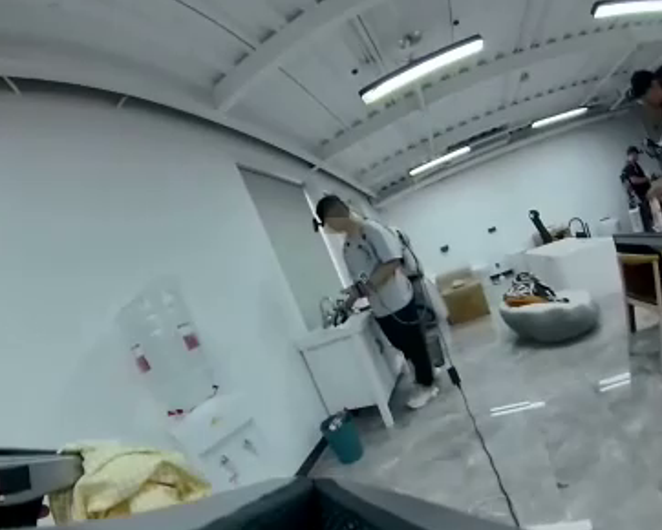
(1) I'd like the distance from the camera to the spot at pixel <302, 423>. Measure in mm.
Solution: 1590 millimeters.
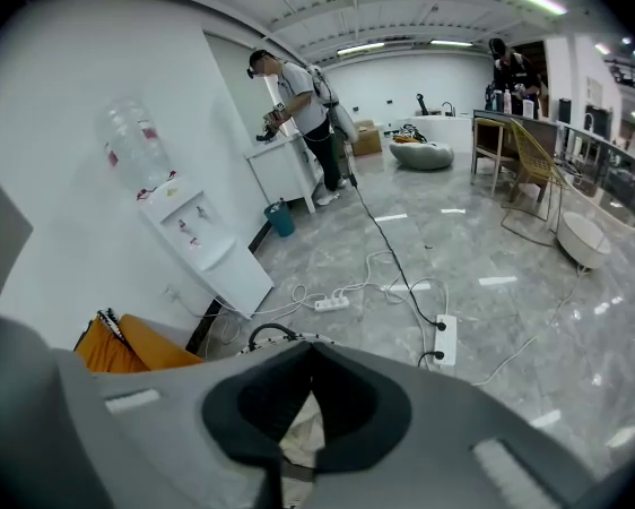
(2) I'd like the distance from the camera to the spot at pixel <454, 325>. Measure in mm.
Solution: 578 millimeters.
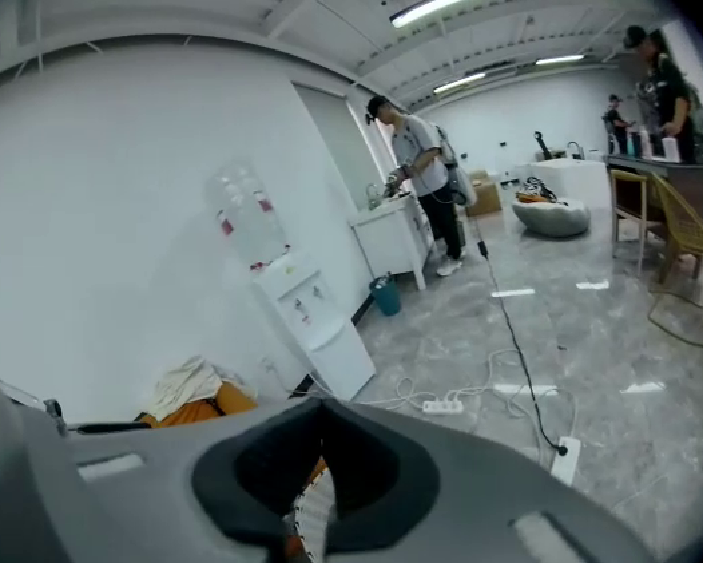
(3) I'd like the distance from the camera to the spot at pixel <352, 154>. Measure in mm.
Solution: 2413 millimeters.
